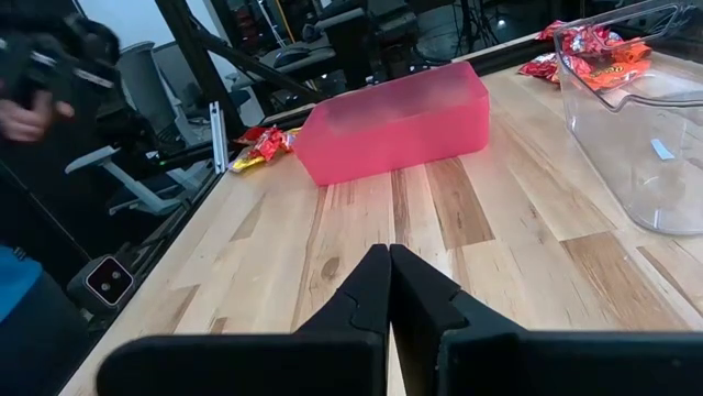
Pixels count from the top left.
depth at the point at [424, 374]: 69 mm.
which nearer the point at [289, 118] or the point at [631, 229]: The point at [631, 229].
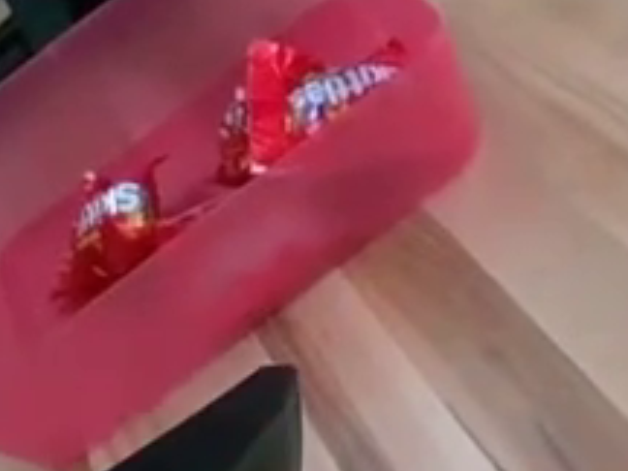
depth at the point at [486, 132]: 400 mm.
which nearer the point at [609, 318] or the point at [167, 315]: The point at [609, 318].
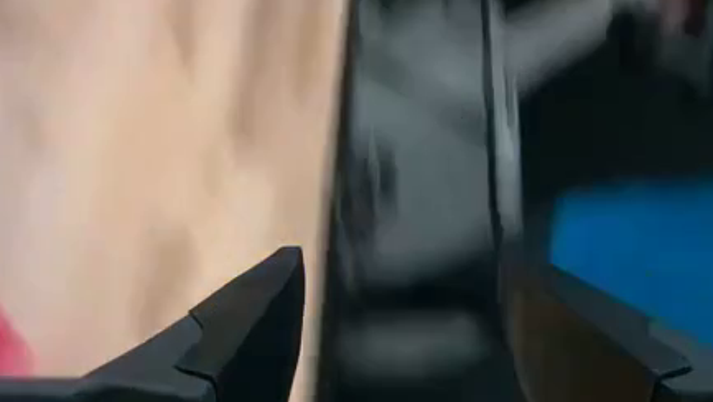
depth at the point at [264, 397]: 76 mm.
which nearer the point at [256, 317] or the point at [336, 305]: The point at [256, 317].
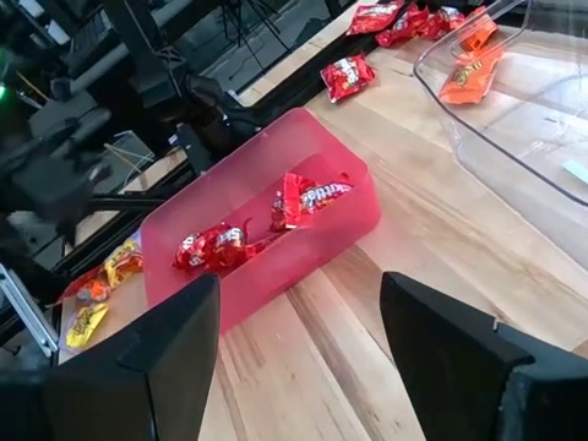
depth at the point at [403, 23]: 582 mm.
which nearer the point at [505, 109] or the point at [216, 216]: The point at [505, 109].
